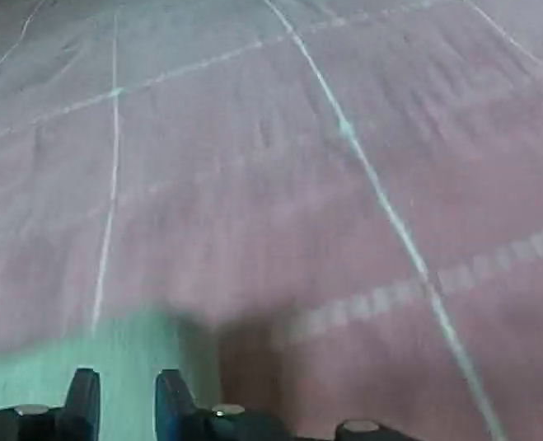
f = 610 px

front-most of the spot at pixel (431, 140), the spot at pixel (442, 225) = spot at pixel (442, 225)
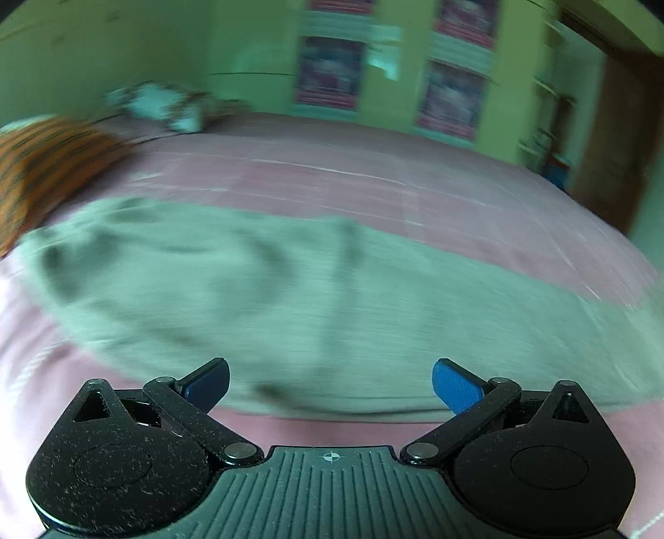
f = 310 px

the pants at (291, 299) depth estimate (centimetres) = 26.4
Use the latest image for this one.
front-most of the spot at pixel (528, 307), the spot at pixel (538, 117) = spot at pixel (528, 307)
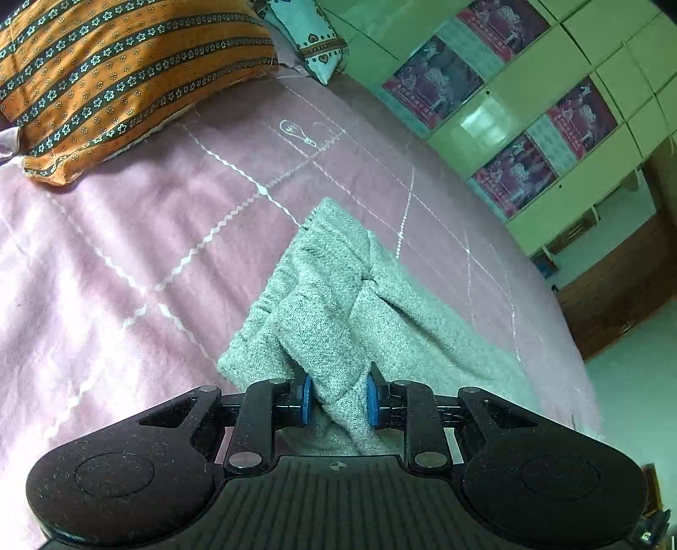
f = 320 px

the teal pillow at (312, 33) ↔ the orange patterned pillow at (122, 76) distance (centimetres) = 61.7
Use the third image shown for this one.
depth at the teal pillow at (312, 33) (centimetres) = 54.3
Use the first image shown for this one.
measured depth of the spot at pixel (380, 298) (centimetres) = 25.6
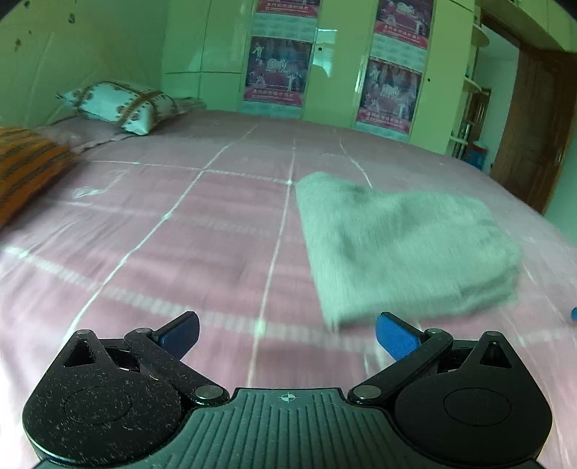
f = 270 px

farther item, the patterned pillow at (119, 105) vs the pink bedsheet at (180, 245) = patterned pillow
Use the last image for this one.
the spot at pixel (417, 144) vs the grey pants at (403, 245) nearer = grey pants at (403, 245)
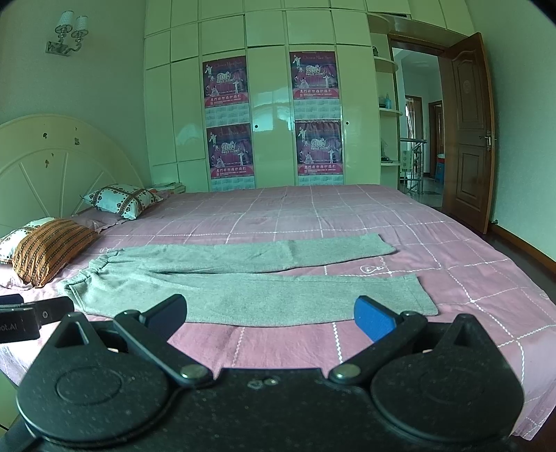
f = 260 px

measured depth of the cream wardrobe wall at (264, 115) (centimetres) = 198.8
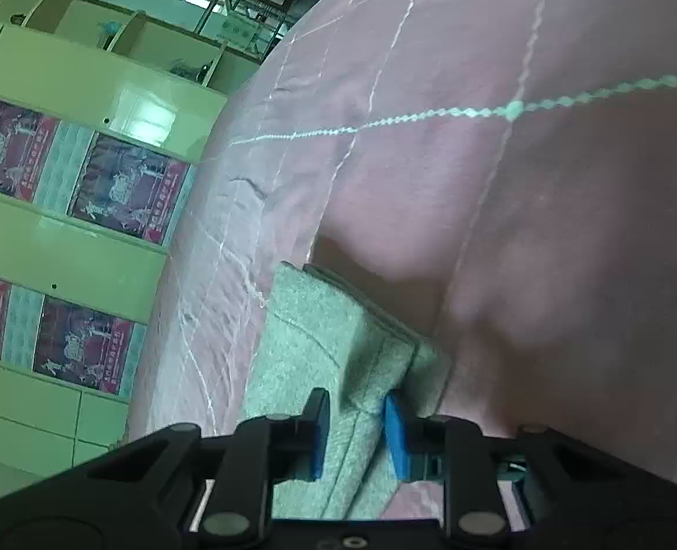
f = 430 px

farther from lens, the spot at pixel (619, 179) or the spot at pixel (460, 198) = spot at pixel (460, 198)
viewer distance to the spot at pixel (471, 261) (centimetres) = 15.3
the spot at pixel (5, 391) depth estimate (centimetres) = 160.0
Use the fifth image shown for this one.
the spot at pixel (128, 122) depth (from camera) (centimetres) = 176.7
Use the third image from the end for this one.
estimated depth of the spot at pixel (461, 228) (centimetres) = 32.1
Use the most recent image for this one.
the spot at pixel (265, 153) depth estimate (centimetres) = 49.0
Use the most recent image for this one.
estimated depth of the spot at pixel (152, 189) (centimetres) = 176.7
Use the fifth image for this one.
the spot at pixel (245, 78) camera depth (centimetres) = 187.6
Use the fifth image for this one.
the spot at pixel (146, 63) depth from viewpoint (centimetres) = 181.7
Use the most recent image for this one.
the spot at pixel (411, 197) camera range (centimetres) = 20.1
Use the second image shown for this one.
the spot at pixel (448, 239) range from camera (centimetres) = 42.4
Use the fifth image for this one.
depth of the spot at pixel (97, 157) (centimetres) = 140.8
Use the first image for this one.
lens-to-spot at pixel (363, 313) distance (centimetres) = 25.1
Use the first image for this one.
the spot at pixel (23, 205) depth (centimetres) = 39.1
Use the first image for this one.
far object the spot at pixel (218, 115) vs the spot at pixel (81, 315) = spot at pixel (218, 115)
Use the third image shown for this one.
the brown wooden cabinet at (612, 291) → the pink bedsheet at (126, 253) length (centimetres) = 336.7
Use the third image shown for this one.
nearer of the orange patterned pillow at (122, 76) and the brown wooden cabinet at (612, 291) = orange patterned pillow
